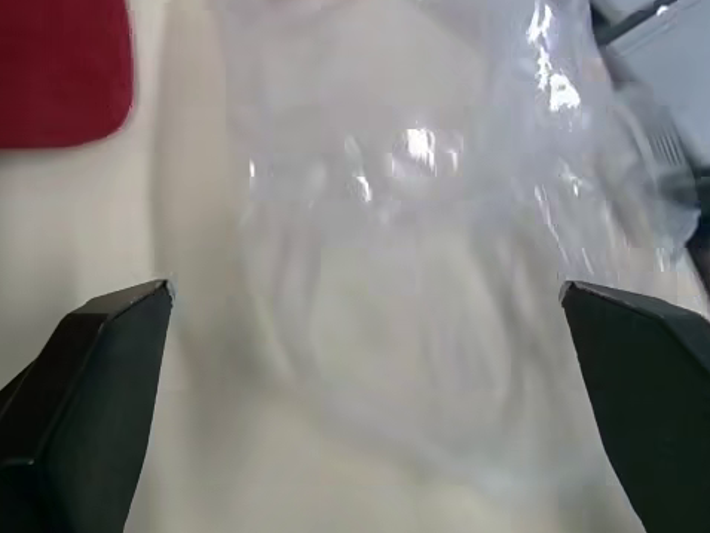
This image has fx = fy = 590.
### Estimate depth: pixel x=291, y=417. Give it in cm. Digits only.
17.2

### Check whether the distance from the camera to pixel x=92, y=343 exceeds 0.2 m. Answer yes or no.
no

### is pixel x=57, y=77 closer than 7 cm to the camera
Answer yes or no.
no

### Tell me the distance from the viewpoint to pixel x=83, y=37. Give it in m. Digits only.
0.174

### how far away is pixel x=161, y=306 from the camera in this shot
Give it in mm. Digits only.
96

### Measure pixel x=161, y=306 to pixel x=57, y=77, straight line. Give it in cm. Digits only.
10.4

